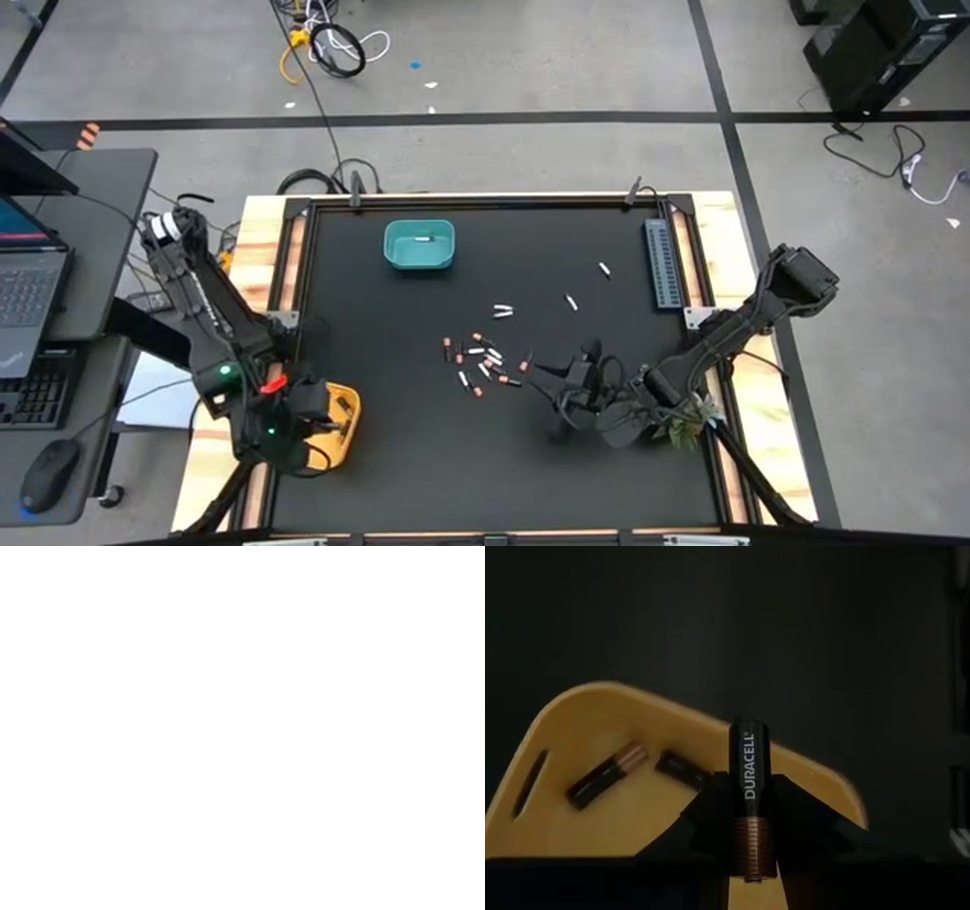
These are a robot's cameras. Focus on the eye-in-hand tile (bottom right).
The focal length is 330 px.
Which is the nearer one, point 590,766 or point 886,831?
point 590,766

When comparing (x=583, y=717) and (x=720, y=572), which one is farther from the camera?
(x=720, y=572)

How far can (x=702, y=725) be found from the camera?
0.151m

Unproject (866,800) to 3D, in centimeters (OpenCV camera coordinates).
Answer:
(9.7, 5.1, 23.1)

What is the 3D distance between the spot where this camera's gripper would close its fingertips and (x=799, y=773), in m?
0.052

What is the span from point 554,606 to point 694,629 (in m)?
0.087

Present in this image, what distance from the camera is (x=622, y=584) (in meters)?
0.209

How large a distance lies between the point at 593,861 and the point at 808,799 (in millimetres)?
61

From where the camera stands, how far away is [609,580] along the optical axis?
207mm

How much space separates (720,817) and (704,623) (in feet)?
0.564

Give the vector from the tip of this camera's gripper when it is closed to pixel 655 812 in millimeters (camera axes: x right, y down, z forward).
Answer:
(-49, 30, 82)

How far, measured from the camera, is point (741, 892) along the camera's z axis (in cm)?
19.1

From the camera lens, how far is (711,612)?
0.221 m

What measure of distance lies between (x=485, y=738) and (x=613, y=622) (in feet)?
0.328

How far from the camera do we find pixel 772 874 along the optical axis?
0.086 metres

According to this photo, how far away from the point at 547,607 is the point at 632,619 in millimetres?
51

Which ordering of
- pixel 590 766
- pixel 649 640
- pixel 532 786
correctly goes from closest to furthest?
pixel 532 786, pixel 590 766, pixel 649 640

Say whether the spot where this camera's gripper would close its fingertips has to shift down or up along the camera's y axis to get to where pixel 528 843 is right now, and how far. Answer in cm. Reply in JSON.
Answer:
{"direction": "down", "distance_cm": 3.8}

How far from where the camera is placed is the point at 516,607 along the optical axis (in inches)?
7.52

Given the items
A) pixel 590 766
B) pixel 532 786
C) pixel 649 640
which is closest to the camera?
pixel 532 786

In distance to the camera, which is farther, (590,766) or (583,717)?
(590,766)

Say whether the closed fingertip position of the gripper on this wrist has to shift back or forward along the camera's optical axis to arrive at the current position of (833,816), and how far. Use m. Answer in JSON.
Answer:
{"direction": "back", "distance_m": 0.036}

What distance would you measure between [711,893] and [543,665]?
0.190m

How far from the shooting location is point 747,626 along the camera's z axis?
22.6 cm

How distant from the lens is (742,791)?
92 millimetres

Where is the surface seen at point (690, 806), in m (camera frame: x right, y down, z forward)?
(-0.009, 0.019, 0.079)

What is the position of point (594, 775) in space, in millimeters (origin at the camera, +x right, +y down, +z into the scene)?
(-74, 26, 179)
